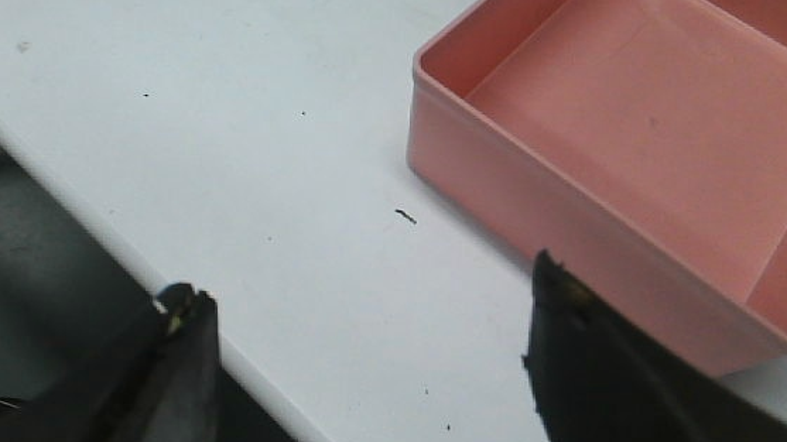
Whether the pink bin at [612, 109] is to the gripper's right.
Yes
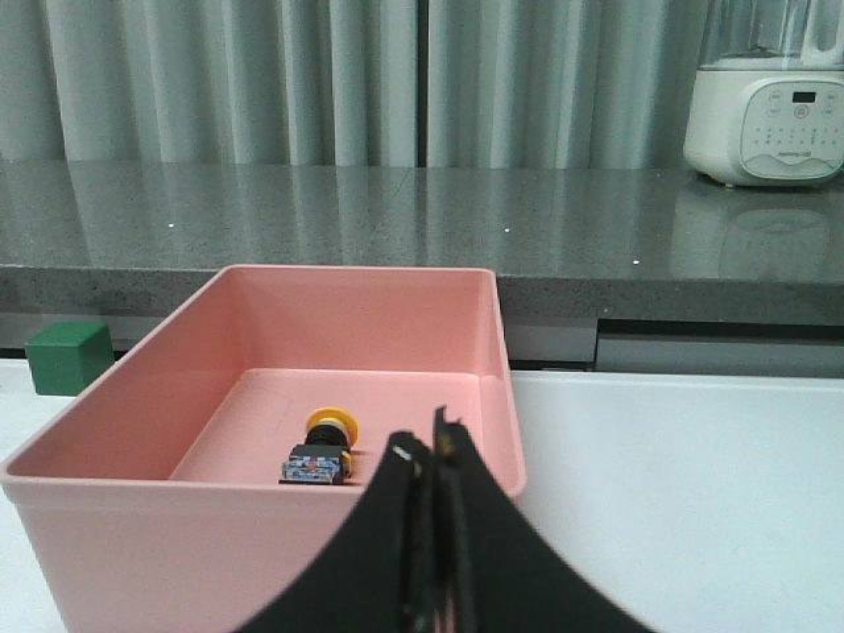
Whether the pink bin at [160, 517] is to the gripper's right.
No
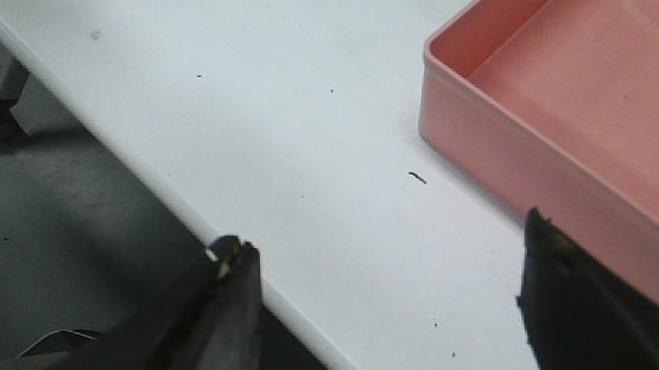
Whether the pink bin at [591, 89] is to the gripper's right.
Yes
